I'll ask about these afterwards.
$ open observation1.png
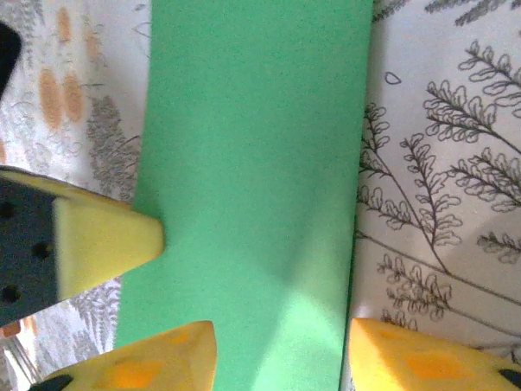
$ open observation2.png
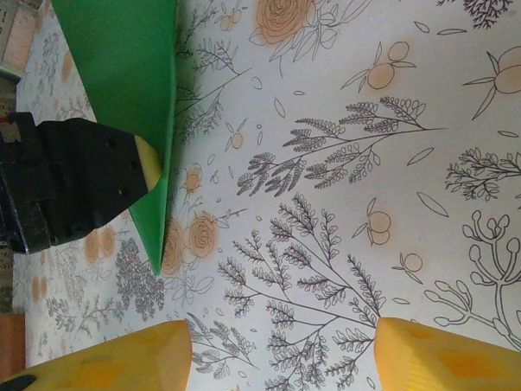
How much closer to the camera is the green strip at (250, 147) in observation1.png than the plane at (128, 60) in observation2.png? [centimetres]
11.4 cm.
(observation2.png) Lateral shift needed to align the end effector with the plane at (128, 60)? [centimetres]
Left: 10.1 cm.
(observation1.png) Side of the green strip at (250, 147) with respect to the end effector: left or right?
Left.
